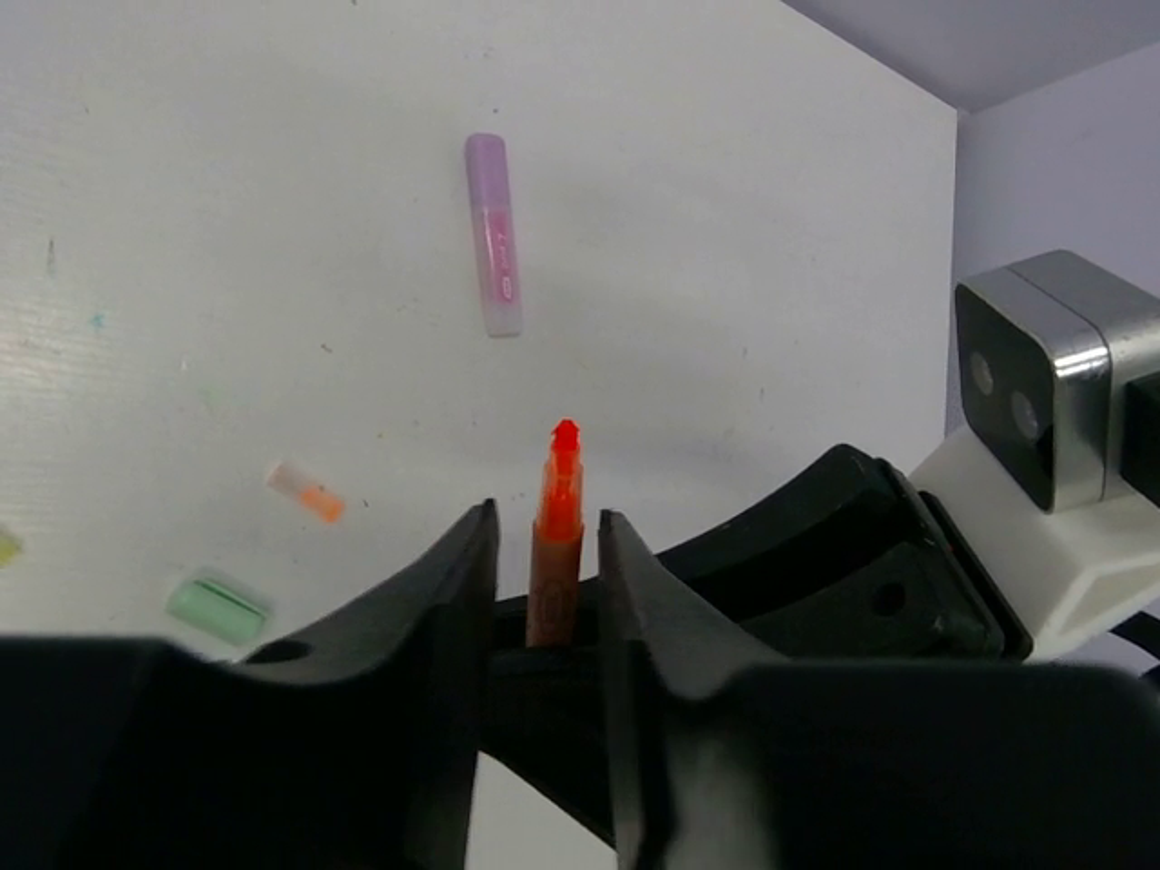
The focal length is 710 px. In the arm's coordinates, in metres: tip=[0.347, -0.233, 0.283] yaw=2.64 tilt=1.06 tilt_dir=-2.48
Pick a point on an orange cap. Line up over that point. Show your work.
Orange cap: pixel (305, 492)
Going straight down, the gripper lands at: (549, 523)
Error right in the image ~ 0.017 m (measured parallel to the ground, though from here the point appears left of the landing spot)
Error up in the image ~ -0.001 m
Image right, in the arm's axes = (cos(yaw), sin(yaw)) = (cos(2.64), sin(2.64)) = (-0.877, 0.481)
Image up, in the arm's axes = (-sin(yaw), cos(yaw)) = (-0.481, -0.877)
Move = error right * image right + error up * image up = 0.017 * (-0.877, 0.481) + (-0.001) * (-0.481, -0.877) = (-0.014, 0.009) m
Goal = tip + move = (0.347, -0.233) + (-0.014, 0.009) = (0.333, -0.224) m
Distance to move = sqrt((-0.014)**2 + 0.009**2) = 0.017 m
Lined up before the move (within 0.02 m)? 0.017 < 0.02, so yes
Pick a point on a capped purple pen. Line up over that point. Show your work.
Capped purple pen: pixel (492, 238)
Going straight down, the gripper lands at: (549, 523)
Error right in the image ~ 0.114 m (measured parallel to the ground, though from here the point appears left of the landing spot)
Error up in the image ~ 0.150 m
Image right, in the arm's axes = (cos(yaw), sin(yaw)) = (cos(2.64), sin(2.64)) = (-0.877, 0.481)
Image up, in the arm's axes = (-sin(yaw), cos(yaw)) = (-0.481, -0.877)
Move = error right * image right + error up * image up = 0.114 * (-0.877, 0.481) + 0.150 * (-0.481, -0.877) = (-0.172, -0.077) m
Goal = tip + move = (0.347, -0.233) + (-0.172, -0.077) = (0.175, -0.310) m
Distance to move = sqrt((-0.172)**2 + (-0.077)**2) = 0.188 m
Lined up before the move (within 0.02 m)? 0.188 >= 0.02, so no
